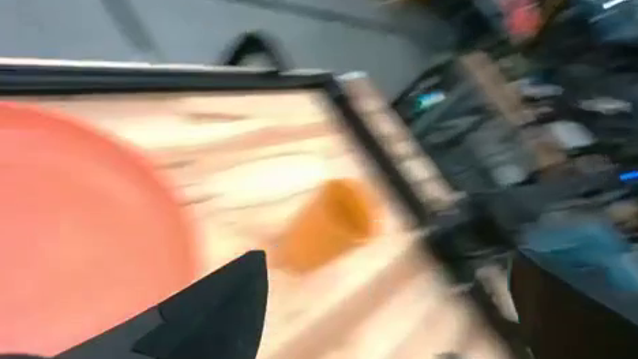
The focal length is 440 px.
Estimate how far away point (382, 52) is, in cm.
370.4
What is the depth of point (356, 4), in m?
3.952
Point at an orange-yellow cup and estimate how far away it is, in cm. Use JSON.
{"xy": [333, 225], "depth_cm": 44.0}
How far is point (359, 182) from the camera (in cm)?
71.1
